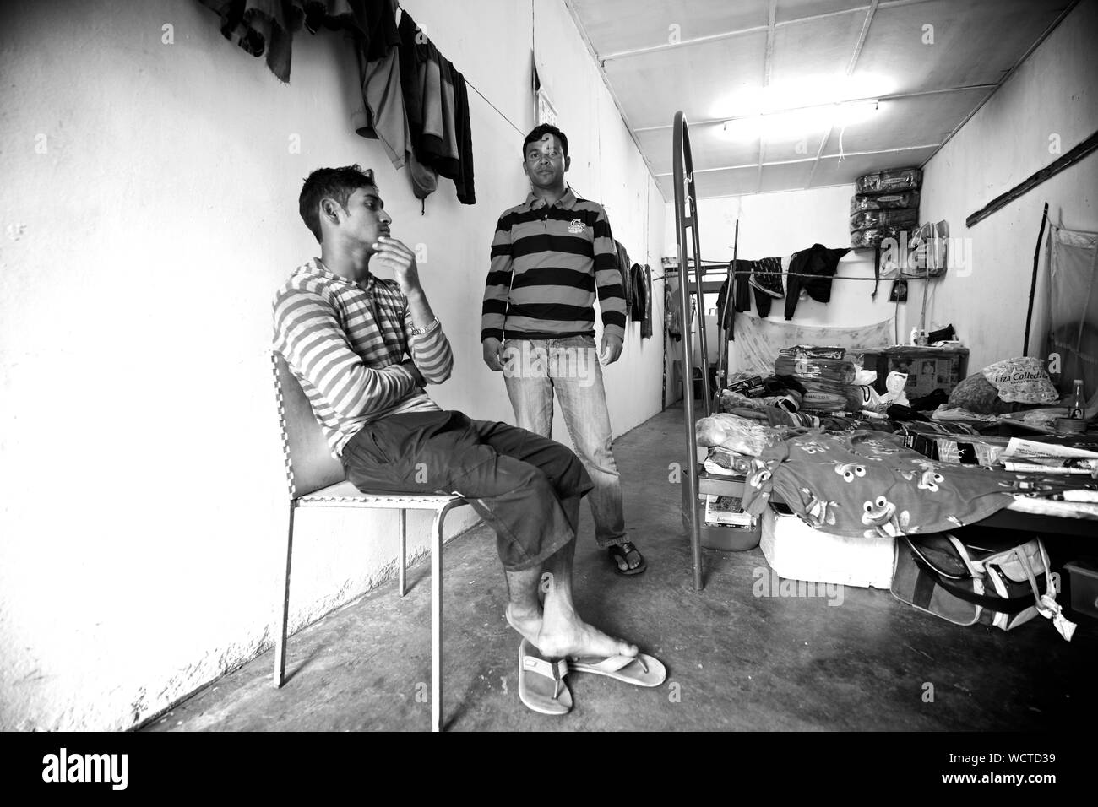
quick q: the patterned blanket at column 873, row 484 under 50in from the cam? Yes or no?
no
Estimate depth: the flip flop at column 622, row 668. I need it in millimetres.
It's about 1442mm away.
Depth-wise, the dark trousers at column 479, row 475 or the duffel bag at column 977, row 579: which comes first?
Looks like the dark trousers.
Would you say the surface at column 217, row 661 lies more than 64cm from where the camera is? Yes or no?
yes
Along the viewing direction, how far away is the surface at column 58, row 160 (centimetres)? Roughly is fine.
The camera is 113cm from the surface at column 58, row 160.
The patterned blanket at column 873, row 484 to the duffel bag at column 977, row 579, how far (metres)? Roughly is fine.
Straight line: 0.36m.
